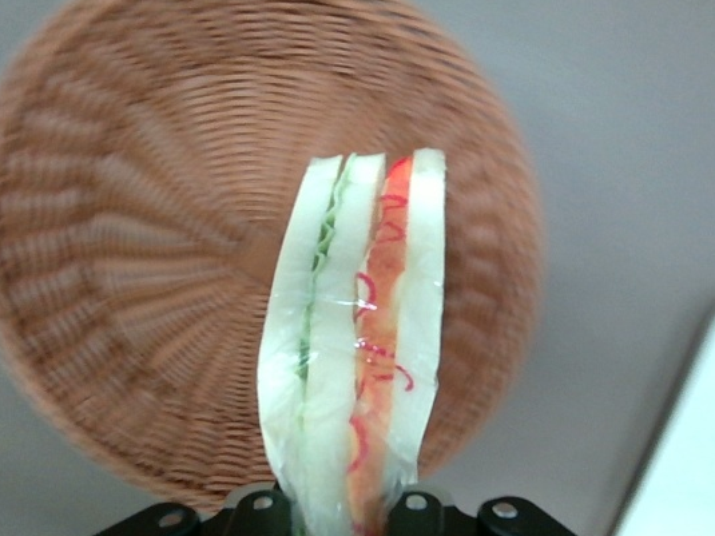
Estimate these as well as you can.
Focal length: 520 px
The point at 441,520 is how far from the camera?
0.107 m
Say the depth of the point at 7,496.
0.369 m
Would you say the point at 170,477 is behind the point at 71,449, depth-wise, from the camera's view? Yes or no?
no
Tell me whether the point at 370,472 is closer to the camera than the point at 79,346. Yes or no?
yes
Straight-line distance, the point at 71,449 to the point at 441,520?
0.338 m
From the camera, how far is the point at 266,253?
0.310 m
